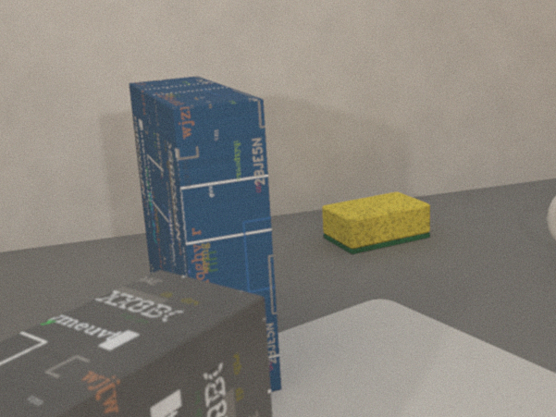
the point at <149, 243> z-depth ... 61.9 centimetres.
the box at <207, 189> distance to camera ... 46.6 centimetres.
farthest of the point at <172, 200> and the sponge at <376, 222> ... The sponge at <376, 222>.
